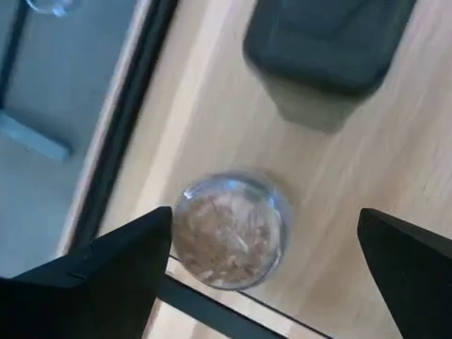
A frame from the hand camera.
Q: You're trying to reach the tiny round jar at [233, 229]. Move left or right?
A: left
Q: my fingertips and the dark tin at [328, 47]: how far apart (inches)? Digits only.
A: 2.6
